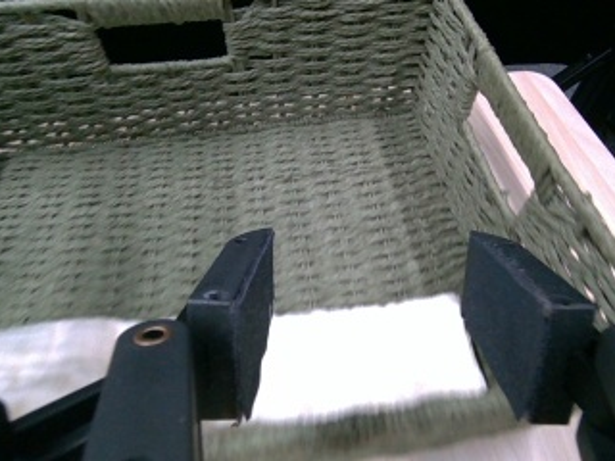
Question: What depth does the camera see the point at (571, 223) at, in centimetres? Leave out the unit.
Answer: 16.8

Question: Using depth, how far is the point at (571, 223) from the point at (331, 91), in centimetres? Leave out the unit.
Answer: 21.6

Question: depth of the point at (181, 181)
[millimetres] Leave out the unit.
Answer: 324

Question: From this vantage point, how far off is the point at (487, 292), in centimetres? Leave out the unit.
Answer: 8.9

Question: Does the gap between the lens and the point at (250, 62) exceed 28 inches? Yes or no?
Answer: No.

